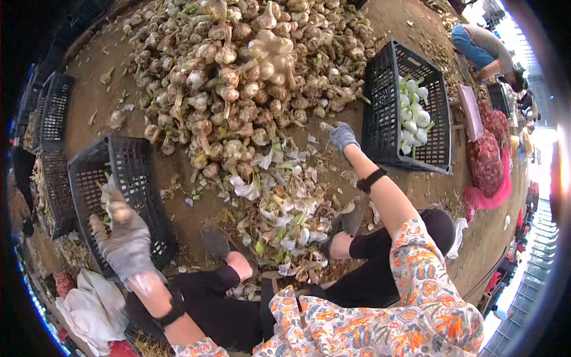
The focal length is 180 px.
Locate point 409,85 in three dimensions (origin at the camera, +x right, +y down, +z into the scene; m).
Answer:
(0.535, -0.410, 0.565)

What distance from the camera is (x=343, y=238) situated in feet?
1.946

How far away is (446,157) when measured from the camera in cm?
47.6

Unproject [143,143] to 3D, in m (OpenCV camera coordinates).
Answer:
(-0.491, -0.133, 0.486)

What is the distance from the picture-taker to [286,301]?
0.294m

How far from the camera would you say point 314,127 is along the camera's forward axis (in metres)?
0.617

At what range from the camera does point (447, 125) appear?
1.514 feet

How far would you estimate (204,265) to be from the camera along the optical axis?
59.0 centimetres

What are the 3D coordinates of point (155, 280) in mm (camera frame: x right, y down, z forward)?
(-175, 134, 172)

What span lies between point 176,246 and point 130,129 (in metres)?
0.502

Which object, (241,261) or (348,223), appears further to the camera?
(348,223)

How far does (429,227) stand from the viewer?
12.32 inches

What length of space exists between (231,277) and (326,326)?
19.11 inches

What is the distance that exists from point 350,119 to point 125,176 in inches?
30.39

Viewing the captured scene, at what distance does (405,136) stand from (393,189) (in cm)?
40.2

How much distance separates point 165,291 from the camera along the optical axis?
0.627ft

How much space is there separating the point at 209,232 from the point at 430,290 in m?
0.610

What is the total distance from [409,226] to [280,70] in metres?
0.457

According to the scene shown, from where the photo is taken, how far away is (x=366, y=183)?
0.372 metres
